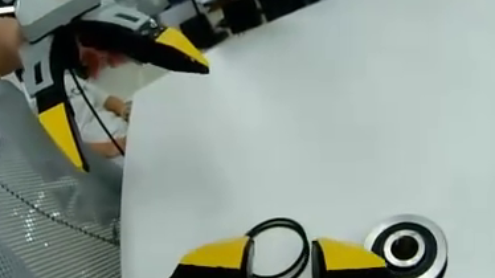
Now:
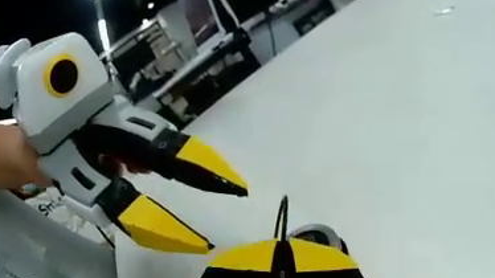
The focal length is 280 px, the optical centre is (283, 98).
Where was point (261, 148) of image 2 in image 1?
[319, 93]
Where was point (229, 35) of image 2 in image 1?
out of view
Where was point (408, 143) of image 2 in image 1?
[494, 149]
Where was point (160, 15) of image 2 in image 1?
out of view
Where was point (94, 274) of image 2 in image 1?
[91, 192]
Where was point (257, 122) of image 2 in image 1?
[315, 60]
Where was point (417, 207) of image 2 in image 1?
out of view
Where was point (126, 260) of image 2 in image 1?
[132, 184]
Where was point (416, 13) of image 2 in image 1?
out of view
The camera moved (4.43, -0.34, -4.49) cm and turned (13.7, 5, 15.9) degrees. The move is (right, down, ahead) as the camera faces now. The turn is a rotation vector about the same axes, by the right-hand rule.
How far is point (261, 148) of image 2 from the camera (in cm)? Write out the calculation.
Same point in image 1: (319, 93)
Lens distortion: small
With the camera's turn undone = (319, 93) rotated by (-13.7, -5, -15.9) degrees = (302, 153)
Shift in x = 302 − 261 = 41 px
Pixels from centre = 302 − 283 = 19 px
Depth = (focal length × move right − pixels from centre × move ahead) ÷ shift = (280 × 4.43 − 19 × (-4.49)) ÷ 41 = (1240.4 − (-85.31)) ÷ 41 = 1325.71 ÷ 41 = 32.3 cm
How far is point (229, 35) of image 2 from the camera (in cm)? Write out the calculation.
Same point in image 1: out of view, so can't triangulate
Depth ≈ 72.1 cm
